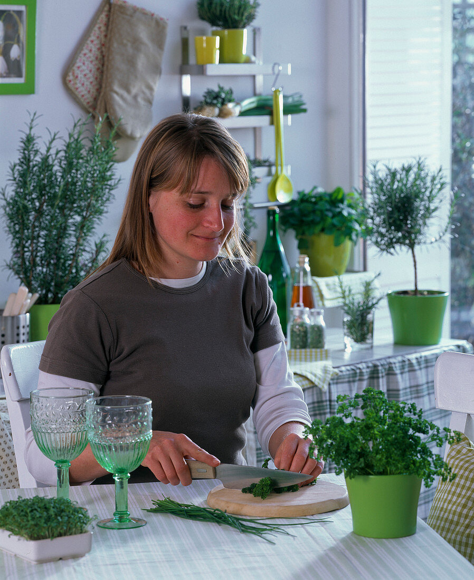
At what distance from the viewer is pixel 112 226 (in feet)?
15.5

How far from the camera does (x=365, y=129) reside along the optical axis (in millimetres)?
5659

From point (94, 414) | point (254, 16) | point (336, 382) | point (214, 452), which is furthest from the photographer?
point (254, 16)

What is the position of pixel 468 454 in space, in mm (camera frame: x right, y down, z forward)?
(400, 284, 2379)

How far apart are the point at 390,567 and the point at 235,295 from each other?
1150 mm

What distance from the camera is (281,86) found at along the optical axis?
5.43 metres

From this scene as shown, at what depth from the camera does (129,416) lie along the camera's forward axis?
177cm

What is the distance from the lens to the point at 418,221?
4751 mm

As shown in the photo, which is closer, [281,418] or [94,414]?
[94,414]

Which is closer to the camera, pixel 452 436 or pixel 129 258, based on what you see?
pixel 452 436

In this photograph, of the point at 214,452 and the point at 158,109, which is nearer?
the point at 214,452

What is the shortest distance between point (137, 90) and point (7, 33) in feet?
1.78

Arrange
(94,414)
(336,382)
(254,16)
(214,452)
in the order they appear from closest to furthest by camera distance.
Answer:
(94,414) → (214,452) → (336,382) → (254,16)

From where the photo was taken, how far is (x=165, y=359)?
98.1 inches

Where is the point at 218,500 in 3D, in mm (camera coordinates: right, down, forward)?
(-27, 299, 1961)

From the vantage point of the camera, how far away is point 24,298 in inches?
149

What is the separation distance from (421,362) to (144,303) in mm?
2170

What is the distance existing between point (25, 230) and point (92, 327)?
160 cm

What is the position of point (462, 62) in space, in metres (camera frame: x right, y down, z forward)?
(0.96, -0.97, 5.89)

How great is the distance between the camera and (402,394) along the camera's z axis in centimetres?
441

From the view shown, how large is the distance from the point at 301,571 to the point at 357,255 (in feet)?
13.7

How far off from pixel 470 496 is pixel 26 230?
2.01 meters

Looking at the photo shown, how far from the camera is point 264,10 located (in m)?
5.27
